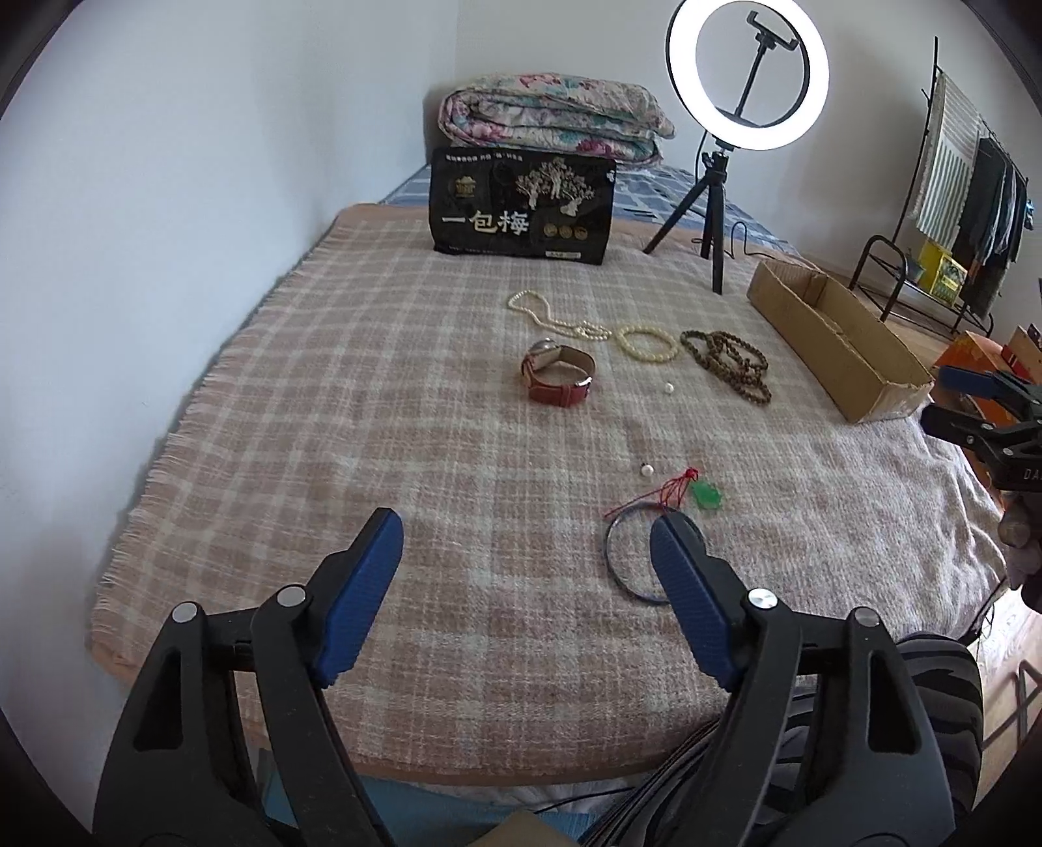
Operator: If a slot were just wide enough for the box located at (501, 201) to pass through, could the red-strap watch pass through it too?
Robot: yes
Operator: Would it be wrong to call the red-strap watch the larger one compared with the box located at (501, 201)?
Robot: yes
